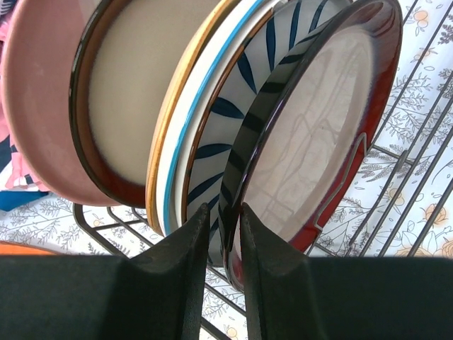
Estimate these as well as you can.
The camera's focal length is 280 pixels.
### With a tolerance of 0.04 m, is the gripper pointed at the tan plate @ (222, 10)? Reply YES or NO.
NO

### In the direction the gripper is pointing, how far off is the tan plate @ (222, 10), in m? Digits only.
0.049

